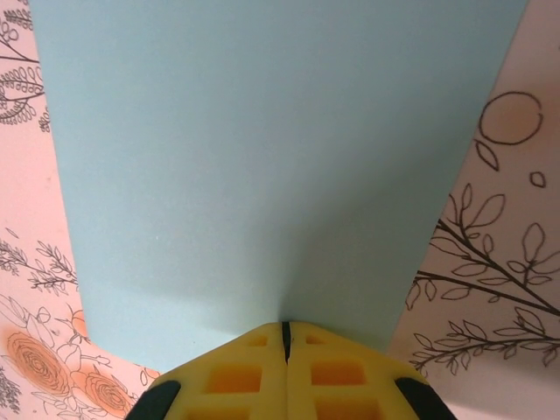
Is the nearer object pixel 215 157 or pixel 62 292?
pixel 215 157

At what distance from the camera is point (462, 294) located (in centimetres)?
7.2

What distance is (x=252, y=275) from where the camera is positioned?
0.289 feet

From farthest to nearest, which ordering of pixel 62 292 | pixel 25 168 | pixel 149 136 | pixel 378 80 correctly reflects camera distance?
pixel 62 292 → pixel 25 168 → pixel 149 136 → pixel 378 80

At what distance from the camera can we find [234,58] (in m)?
0.068

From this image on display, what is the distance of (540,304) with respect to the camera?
0.219 ft

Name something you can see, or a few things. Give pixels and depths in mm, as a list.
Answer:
- sheet (263, 157): 74 mm

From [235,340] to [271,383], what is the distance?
0.019 m

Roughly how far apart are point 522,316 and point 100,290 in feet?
0.398

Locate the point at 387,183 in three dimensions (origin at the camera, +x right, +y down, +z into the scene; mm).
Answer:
(20, -5, 67)

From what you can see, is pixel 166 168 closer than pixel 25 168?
Yes

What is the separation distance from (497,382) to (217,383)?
0.063 m

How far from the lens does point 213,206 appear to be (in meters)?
0.084

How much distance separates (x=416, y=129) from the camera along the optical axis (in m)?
0.061

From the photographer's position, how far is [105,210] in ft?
0.325

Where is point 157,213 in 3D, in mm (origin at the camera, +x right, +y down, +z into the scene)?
(-34, 1, 92)

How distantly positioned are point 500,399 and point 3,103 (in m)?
0.152

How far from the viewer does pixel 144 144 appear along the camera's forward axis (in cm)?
8.4
